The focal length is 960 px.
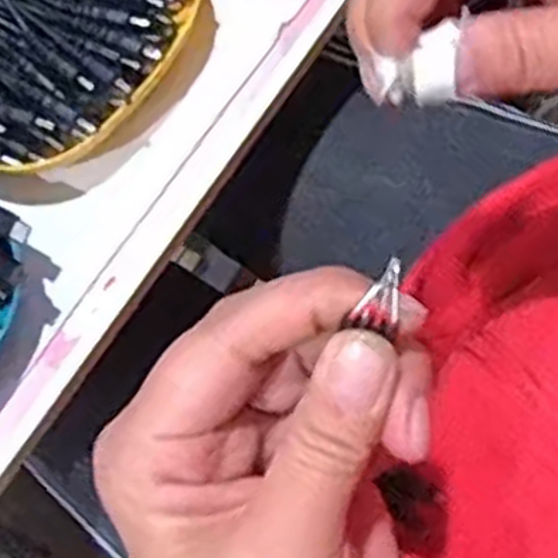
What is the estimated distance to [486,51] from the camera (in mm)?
238

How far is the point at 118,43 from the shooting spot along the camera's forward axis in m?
0.405

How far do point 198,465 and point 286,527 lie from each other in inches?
1.01

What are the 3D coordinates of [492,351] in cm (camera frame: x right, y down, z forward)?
(7.8, 2.7, 34.7)

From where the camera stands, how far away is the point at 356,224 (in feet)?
1.647

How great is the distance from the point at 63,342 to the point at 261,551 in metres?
0.218

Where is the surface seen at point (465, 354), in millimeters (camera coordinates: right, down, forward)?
(69, 28, 353)

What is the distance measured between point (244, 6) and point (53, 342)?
0.172 metres

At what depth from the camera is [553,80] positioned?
0.240m

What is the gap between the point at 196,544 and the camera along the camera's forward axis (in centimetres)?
22.0

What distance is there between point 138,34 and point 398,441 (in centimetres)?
24.8

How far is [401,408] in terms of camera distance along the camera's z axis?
21.9 cm

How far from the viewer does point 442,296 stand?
0.456m

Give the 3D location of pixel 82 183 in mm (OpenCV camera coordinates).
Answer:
(-84, -42, 429)

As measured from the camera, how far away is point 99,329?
0.415 m

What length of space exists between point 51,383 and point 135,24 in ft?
0.498

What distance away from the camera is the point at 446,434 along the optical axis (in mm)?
341

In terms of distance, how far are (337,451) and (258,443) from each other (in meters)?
0.029
